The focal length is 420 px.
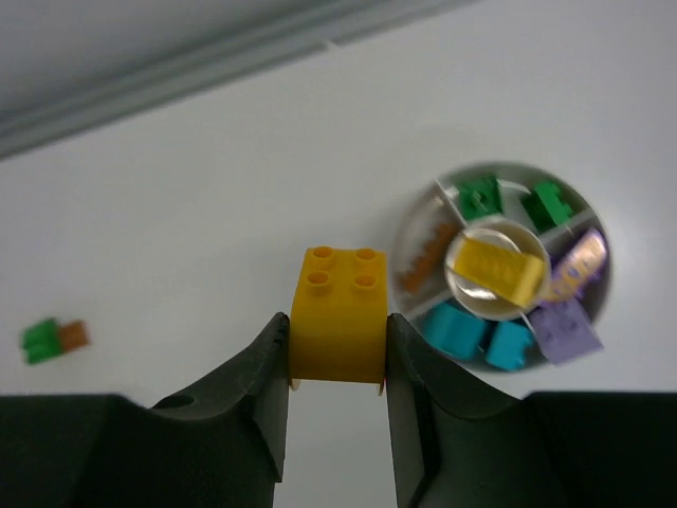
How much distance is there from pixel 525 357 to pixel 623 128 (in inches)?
8.51

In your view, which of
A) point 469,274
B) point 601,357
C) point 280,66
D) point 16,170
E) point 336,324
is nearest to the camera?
point 336,324

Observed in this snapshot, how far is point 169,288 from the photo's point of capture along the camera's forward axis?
0.45 meters

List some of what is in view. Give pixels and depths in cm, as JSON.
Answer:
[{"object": "yellow plastic lego brick", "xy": [339, 307], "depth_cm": 14.0}, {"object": "orange-brown brick", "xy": [72, 336], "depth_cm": 47.9}]

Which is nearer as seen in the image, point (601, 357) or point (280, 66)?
point (601, 357)

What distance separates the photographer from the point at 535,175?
0.28 meters

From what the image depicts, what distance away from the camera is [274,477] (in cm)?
10.0

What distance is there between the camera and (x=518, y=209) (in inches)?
12.83

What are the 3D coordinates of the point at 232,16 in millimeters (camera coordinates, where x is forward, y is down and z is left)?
(427, -249, 116)

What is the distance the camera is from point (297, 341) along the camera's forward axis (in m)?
0.14

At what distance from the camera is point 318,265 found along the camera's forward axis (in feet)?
0.51

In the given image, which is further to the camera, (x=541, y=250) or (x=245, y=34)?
(x=245, y=34)

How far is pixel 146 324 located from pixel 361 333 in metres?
0.40

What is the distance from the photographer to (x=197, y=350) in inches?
17.53

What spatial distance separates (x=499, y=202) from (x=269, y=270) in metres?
0.23

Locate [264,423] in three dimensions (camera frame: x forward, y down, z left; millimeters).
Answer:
(88, 36, 17)

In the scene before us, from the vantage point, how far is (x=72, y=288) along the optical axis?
48.7 centimetres

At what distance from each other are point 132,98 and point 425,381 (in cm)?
51.4
